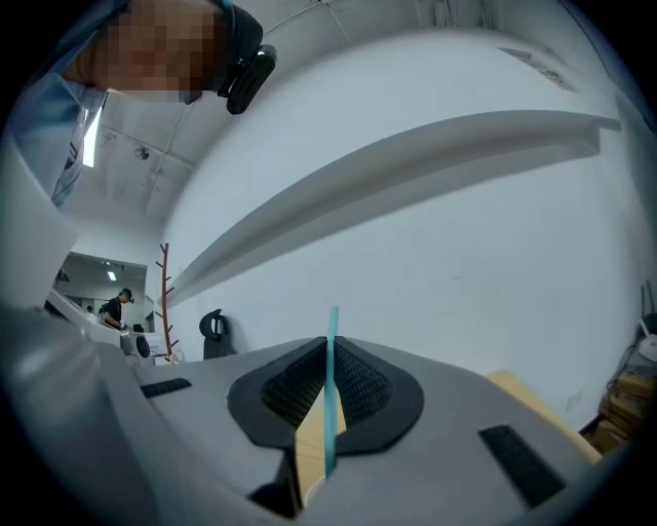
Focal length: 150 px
### Guess how far the point at (373, 296) is from the lens. (in m)
0.495 m.

### What distance is the point at (277, 263) from the camera at? (in m)
0.698 m.

### Which is closer: the point at (247, 267), the point at (220, 262)?
The point at (247, 267).

